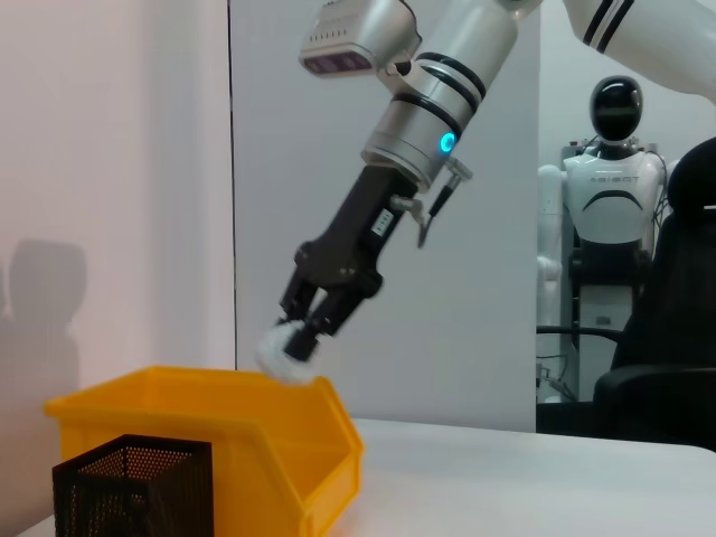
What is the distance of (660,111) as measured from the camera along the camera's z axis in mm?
2406

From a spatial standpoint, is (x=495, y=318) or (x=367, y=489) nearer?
(x=367, y=489)

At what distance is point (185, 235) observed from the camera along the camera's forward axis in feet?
2.697

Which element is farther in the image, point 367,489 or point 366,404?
point 366,404

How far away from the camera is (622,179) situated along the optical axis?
84.39 inches

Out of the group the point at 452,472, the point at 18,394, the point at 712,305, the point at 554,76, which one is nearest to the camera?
the point at 18,394

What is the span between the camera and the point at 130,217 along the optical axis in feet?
2.395

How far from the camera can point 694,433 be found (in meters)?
1.473

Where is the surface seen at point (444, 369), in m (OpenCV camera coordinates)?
(0.120, 0.125, 0.868)

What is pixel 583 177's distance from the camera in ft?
7.219

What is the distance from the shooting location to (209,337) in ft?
2.885

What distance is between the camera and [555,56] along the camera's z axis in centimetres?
248.2

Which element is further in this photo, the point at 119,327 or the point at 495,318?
the point at 495,318

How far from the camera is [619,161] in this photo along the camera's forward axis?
215.6 cm

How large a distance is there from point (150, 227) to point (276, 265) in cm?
19.9

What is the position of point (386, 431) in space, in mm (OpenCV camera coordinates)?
(44, 195, 829)

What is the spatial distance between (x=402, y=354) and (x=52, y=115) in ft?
1.606

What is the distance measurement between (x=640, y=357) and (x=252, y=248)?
126.6 centimetres

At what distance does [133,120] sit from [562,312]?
1969 millimetres

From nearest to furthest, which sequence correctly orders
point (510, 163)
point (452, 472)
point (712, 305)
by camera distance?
point (452, 472), point (510, 163), point (712, 305)

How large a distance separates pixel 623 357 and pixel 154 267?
1436mm

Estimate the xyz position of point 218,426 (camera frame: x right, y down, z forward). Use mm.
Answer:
(-93, 109, 480)

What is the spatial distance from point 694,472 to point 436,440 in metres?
0.266
